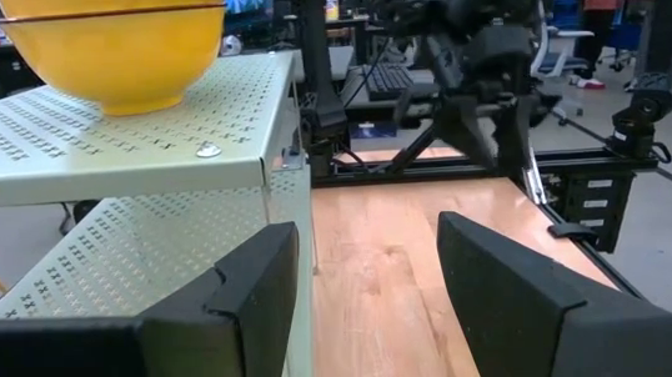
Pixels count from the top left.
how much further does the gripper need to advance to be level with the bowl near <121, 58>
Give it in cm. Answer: 10.9 centimeters
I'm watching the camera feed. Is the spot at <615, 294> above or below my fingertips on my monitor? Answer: below
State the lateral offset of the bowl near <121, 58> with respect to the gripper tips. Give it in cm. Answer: 11.3 centimeters to the left
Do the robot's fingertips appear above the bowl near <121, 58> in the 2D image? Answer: no
